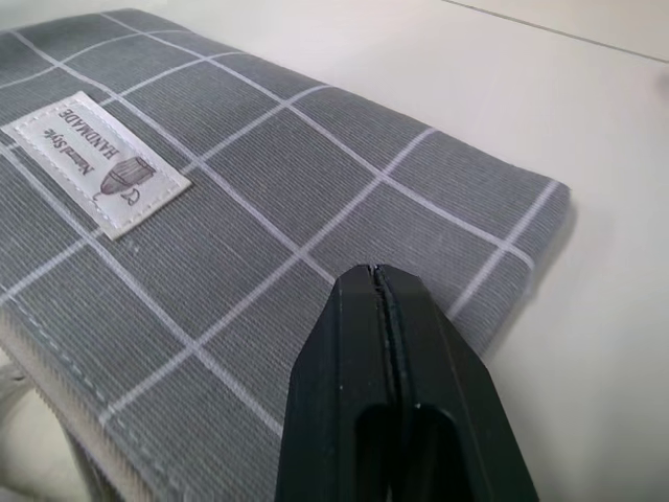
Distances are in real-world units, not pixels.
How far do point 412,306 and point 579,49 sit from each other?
0.565 feet

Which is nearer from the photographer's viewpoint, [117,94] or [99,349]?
[99,349]

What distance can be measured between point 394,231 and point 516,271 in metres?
0.031

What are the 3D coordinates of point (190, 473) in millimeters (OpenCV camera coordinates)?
(-25, 41, 75)

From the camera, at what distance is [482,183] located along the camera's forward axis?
118 mm

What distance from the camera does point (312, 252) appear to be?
106mm

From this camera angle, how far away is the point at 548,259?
0.107 m

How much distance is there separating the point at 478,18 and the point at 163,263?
0.636 feet

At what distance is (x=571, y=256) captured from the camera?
112mm

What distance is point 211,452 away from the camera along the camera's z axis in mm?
78

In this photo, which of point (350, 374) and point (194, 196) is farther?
point (194, 196)

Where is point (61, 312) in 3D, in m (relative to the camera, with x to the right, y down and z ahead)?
(-0.061, 0.014, 0.093)

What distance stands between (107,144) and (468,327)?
0.112m

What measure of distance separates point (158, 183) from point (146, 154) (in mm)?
12

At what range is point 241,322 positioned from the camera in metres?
0.094

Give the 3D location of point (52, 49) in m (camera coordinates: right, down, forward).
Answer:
(-0.107, -0.078, 0.158)

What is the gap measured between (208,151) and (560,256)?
10.2cm

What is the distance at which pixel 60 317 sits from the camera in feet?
0.302

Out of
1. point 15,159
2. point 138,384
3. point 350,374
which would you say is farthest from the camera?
point 15,159

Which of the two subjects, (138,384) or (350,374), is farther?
(138,384)

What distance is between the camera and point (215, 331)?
0.303 feet

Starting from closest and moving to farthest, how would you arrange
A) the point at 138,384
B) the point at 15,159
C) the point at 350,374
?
the point at 350,374 < the point at 138,384 < the point at 15,159

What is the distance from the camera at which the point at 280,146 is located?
0.124 m
